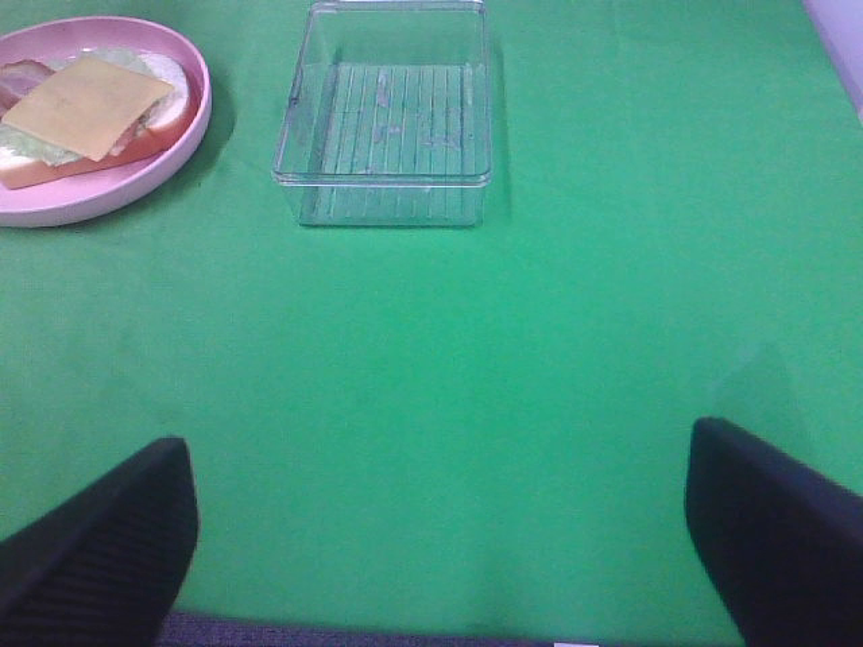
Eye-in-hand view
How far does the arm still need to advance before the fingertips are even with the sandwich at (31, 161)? 35.5 cm.
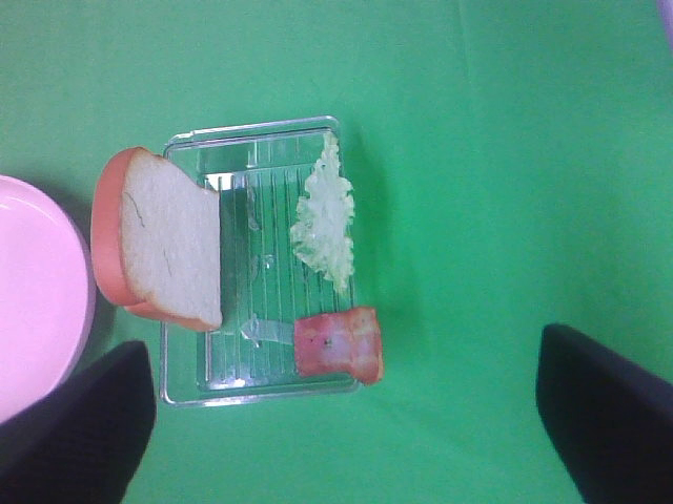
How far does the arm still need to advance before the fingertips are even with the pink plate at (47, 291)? 27.5 cm.
